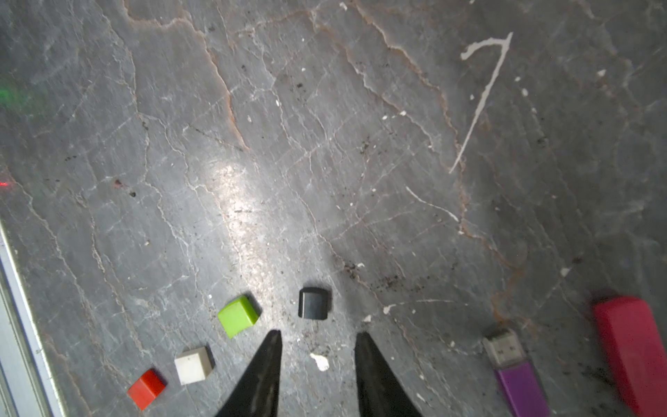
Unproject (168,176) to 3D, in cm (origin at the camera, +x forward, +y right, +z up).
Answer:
(14.6, -9.6, 1.9)

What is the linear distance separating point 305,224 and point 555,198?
0.435 ft

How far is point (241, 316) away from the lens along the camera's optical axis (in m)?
0.138

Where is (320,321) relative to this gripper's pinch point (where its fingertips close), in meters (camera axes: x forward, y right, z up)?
(0.046, -0.001, -0.012)

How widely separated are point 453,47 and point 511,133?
51 mm

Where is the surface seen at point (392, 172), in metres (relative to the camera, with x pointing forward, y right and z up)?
(0.130, 0.039, 0.019)

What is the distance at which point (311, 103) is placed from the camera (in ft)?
0.433

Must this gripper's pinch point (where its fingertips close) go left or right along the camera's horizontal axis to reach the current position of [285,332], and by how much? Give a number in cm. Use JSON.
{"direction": "left", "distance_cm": 2.4}

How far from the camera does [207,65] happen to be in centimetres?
13.8

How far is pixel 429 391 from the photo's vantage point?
137 millimetres

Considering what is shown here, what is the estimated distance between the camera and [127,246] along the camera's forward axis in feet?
0.502

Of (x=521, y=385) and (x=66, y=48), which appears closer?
(x=521, y=385)

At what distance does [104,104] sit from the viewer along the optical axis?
14.7cm

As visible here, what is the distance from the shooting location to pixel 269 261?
14.2cm

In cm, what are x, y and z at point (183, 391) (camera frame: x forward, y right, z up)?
(15.7, -9.2, -11.4)

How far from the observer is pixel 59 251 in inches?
6.29

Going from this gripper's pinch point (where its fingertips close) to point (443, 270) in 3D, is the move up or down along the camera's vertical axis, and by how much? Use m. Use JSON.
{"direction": "up", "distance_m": 0.019}

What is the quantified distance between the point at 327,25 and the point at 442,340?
0.579ft

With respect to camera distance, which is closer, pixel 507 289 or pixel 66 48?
pixel 507 289

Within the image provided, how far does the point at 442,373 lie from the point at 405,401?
3.59 inches

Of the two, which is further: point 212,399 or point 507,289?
point 212,399

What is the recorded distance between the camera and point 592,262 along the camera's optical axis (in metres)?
0.122

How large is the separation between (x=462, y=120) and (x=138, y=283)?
217mm

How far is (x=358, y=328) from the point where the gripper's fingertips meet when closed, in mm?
51

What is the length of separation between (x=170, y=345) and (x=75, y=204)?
0.355 feet
